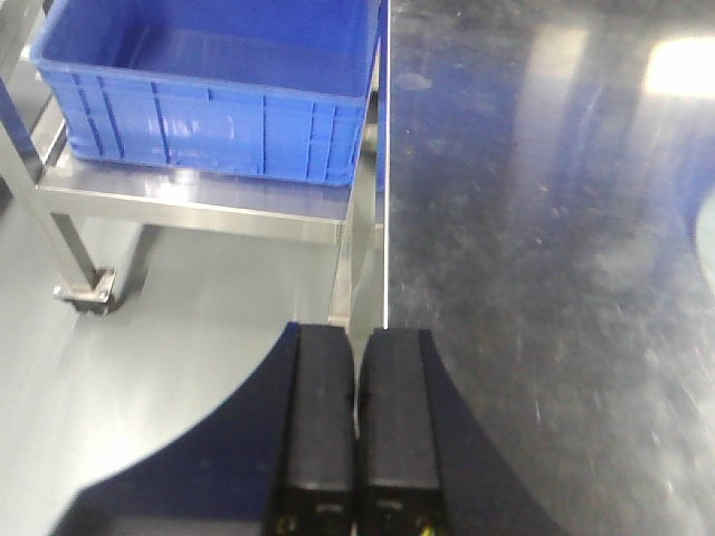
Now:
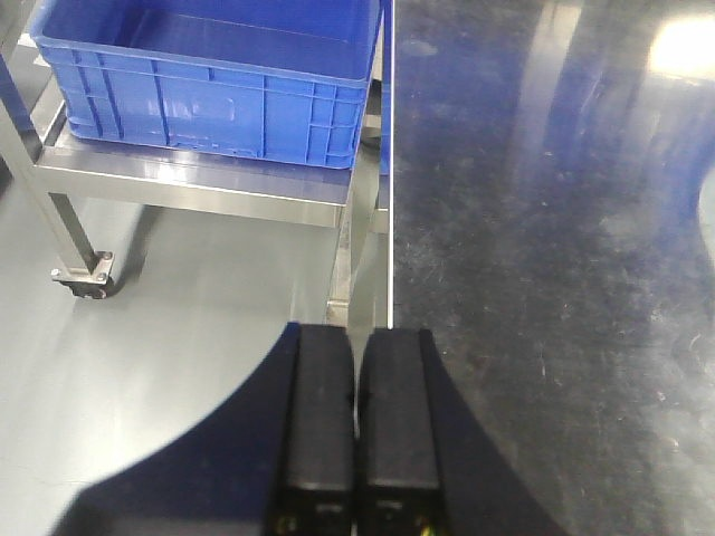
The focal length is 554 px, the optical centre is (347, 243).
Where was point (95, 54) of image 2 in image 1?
[95, 76]
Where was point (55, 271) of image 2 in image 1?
[57, 289]
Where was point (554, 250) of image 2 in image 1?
[549, 289]
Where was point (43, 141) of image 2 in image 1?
[43, 161]
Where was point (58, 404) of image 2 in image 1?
[61, 421]
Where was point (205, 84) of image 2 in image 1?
[204, 103]
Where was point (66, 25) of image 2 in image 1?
[66, 46]
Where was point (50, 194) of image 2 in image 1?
[52, 214]
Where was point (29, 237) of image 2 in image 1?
[31, 252]
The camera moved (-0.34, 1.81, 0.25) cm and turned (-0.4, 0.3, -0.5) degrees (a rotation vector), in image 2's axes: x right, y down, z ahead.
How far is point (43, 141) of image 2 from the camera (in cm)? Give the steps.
Same point in image 1: (43, 161)
Lens distortion: small
With the camera's turn undone = (43, 161) rotated by (0.4, -0.3, 0.5) degrees = (40, 154)
Parallax in y = 154 - 141 = 13 px
Pixels from centre = 154 - 243 = -89 px
Depth = (focal length × move down - pixels from centre × move ahead) / parallax = (554 × 1.81 - (-89) × 0.25) / 13 = (1002.74 - (-22.25)) / 13 = 1024.99 / 13 = 78.8 cm
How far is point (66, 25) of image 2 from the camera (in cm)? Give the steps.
Same point in image 1: (66, 46)
Lens distortion: small
With the camera's turn undone = (66, 46) rotated by (0.4, -0.3, 0.5) degrees = (63, 39)
Parallax in y = 39 - 25 = 14 px
Pixels from centre = 39 - 243 = -204 px
Depth = (focal length × move down - pixels from centre × move ahead) / parallax = (554 × 1.81 - (-204) × 0.25) / 14 = (1002.74 - (-51)) / 14 = 1053.74 / 14 = 75.3 cm
